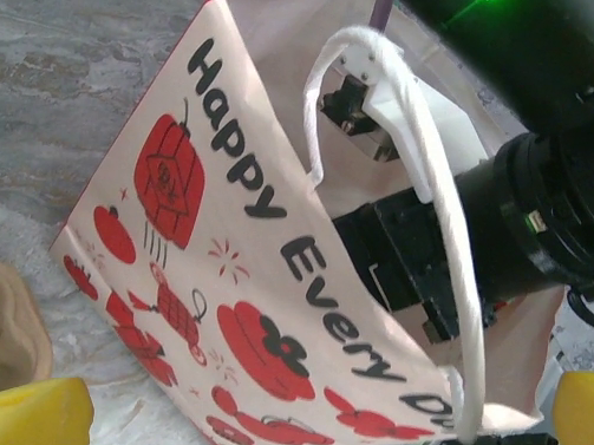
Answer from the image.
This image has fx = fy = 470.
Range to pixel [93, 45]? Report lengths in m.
0.433 m
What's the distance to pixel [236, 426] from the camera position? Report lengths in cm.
27.9 cm
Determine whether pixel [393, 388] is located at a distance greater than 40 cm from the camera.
Nope
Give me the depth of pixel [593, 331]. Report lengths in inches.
24.6 in
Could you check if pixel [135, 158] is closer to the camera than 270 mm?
Yep
